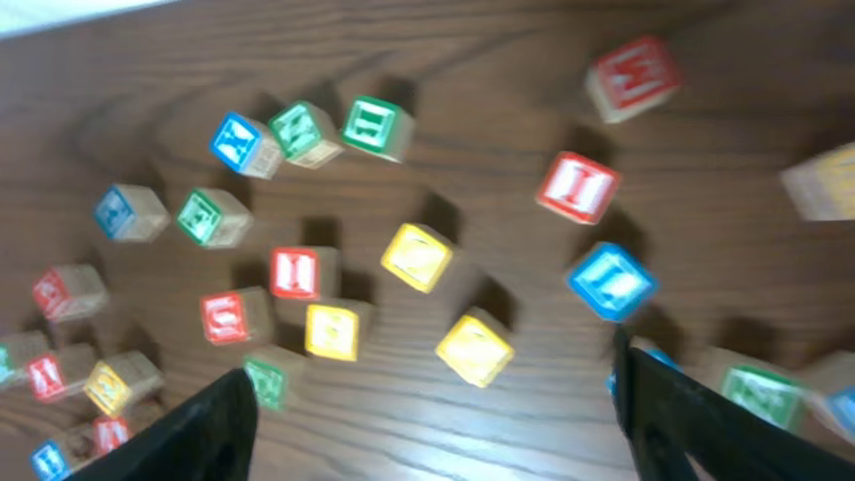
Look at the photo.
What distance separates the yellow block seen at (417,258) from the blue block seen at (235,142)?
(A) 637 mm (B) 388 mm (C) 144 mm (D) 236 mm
C

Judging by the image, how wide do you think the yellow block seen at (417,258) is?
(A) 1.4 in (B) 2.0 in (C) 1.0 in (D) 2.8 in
A

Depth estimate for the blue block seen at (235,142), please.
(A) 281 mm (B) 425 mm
A

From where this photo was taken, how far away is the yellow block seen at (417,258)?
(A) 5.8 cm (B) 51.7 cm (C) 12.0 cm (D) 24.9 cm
D

